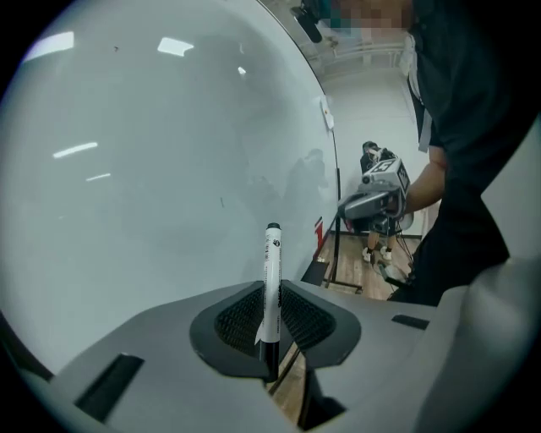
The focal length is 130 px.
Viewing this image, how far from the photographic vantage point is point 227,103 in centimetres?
10.3

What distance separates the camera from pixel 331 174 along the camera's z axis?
667mm

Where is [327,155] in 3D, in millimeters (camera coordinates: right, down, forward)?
(279, -312, 569)

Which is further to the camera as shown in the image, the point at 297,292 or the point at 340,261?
the point at 340,261

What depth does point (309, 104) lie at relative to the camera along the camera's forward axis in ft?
1.120

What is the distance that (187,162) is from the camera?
0.081m

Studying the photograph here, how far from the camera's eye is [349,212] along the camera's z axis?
0.637ft

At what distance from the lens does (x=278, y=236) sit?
12.2 cm

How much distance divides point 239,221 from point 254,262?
0.058m

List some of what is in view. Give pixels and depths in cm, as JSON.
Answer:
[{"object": "white whiteboard marker", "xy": [270, 288], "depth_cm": 10.5}]

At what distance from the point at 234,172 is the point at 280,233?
7.7 cm

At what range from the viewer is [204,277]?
3.77 inches

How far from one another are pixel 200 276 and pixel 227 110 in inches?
6.35

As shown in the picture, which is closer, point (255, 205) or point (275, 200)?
point (255, 205)

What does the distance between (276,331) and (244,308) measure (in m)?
0.048

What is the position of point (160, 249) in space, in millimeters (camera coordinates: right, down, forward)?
(-74, 21, 68)

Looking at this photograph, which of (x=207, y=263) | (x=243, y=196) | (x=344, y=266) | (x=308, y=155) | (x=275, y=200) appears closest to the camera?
(x=207, y=263)

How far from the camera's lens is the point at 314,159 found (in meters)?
0.363
